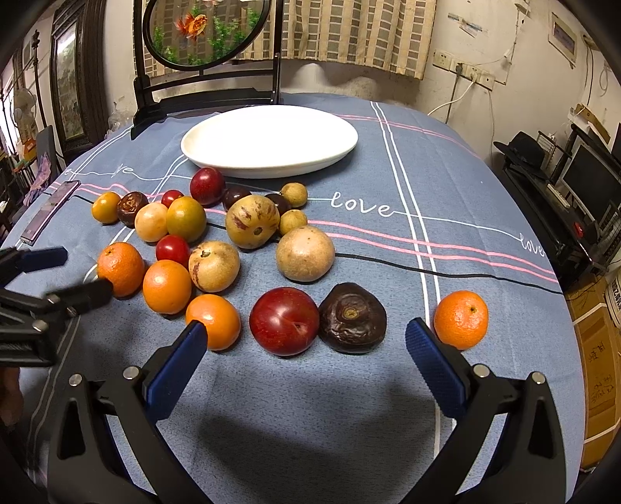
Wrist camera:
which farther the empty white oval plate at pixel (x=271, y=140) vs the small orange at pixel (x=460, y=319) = empty white oval plate
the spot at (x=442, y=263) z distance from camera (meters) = 0.194
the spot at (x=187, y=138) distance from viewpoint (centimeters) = 29.0
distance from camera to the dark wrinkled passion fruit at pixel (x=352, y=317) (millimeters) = 140
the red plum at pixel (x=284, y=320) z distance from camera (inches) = 4.9
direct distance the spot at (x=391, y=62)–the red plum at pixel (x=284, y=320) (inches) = 40.2
